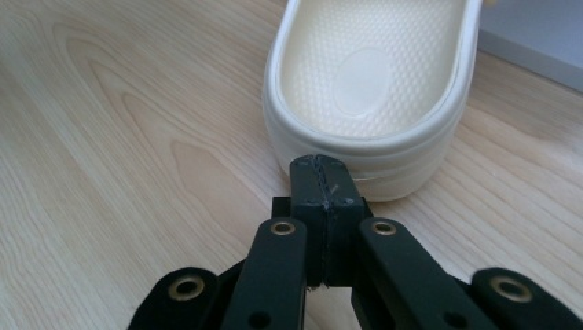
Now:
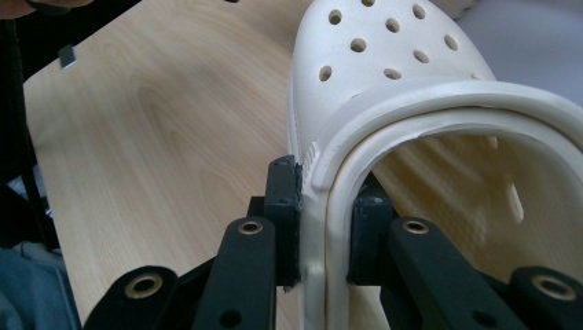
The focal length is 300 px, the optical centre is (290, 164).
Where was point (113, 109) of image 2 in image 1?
[26, 65]
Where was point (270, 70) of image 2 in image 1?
[255, 18]
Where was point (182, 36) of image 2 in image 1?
out of view
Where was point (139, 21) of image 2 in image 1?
out of view
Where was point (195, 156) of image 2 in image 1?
[161, 123]
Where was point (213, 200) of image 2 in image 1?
[195, 180]
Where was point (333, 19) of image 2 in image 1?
out of view
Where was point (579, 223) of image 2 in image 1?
out of view
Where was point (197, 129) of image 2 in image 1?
[160, 89]
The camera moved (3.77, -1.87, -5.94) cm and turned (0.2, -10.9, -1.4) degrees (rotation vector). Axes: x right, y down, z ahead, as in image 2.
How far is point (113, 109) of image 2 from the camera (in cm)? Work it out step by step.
Same point in image 1: (26, 65)
Lens distortion: small
With the camera's turn undone = (26, 65) rotated by (-0.2, 10.9, 1.4) degrees = (116, 74)
Shift in y = 74 - 109 = -35 px
Pixels from centre = 74 - 164 = -90 px
Depth = (focal length * move down - pixels from centre * move ahead) / shift = (300 * (-1.87) - (-90) * (-5.94)) / (-35) = (-561 - 534.6) / (-35) = -1095.6 / (-35) = 31.3 cm
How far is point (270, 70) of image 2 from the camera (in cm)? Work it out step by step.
Same point in image 1: (255, 18)
Lens distortion: small
With the camera's turn undone = (255, 18) rotated by (-0.2, 10.9, 1.4) degrees = (316, 20)
Shift in y = 20 - 70 = -50 px
Pixels from centre = 20 - 164 = -144 px
Depth = (focal length * move down - pixels from centre * move ahead) / shift = (300 * (-1.87) - (-144) * (-5.94)) / (-50) = (-561 - 855.36) / (-50) = -1416.36 / (-50) = 28.3 cm
